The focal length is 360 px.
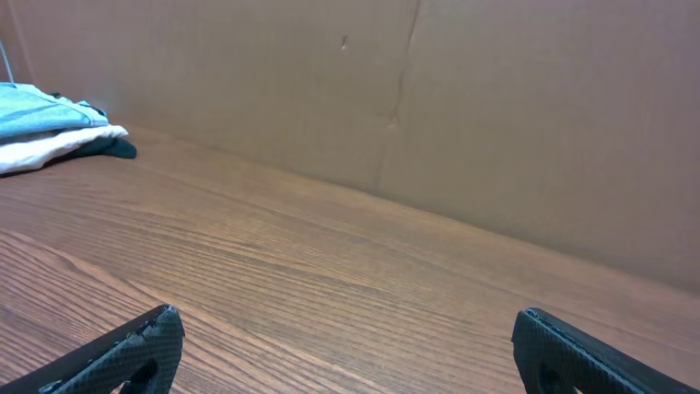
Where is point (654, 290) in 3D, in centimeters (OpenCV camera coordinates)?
(46.6, 14.4, 53.2)

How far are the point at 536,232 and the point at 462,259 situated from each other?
0.19 metres

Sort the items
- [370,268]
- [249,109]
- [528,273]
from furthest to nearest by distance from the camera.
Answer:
[249,109] → [528,273] → [370,268]

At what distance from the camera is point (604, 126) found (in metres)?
0.51

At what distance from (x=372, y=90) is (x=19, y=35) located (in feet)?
2.53

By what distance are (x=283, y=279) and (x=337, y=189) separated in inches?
10.81

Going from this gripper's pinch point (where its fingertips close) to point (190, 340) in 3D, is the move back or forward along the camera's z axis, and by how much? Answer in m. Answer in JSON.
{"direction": "forward", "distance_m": 0.206}

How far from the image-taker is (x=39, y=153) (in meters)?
0.50

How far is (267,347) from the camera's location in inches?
12.19

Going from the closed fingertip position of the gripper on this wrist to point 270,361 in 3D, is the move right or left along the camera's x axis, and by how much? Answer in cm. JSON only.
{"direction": "left", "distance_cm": 6.4}

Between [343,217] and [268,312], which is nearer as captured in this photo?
[268,312]

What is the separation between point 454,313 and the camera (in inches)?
15.62

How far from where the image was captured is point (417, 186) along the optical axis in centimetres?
63.0

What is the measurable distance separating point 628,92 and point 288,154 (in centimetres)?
53.9

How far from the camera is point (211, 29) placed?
613mm

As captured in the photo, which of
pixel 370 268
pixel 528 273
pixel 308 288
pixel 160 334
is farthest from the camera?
pixel 528 273

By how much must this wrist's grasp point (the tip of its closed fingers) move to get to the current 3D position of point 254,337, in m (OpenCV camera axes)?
(-0.083, 0.092, 0.222)

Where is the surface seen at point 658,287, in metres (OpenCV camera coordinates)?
(0.485, 0.142, 0.546)

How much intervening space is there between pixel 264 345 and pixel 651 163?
58.6 centimetres

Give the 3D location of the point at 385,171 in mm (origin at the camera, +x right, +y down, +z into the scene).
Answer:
(69, -43, 634)

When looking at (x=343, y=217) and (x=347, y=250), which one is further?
(x=343, y=217)

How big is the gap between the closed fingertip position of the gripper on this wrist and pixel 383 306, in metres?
0.31

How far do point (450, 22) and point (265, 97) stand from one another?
1.085 feet

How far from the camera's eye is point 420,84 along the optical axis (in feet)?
1.83

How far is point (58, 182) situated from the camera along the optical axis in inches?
19.09

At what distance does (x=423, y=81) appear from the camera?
55.5 cm
